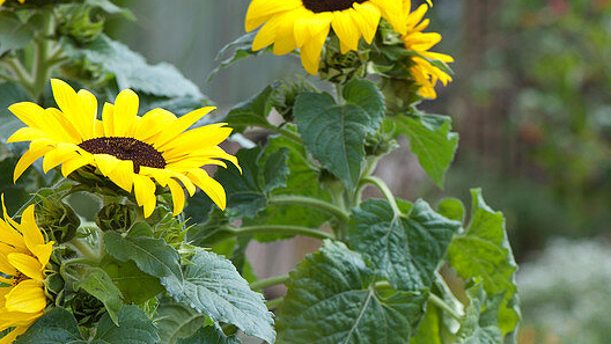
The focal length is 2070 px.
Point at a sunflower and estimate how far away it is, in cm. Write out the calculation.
Pixel: (125, 144)
Edge pixels: (9, 108), (236, 161)
Apparent span = sqrt((236 - 9)^2 + (161 - 108)^2) = 233 px
Physical span: about 13.3 cm
Distance from the camera = focal length * physical span / apparent span = 2070 * 13.3 / 233 = 118.2 cm
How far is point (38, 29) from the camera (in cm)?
143.5
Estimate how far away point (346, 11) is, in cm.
133.0
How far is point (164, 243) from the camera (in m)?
1.17
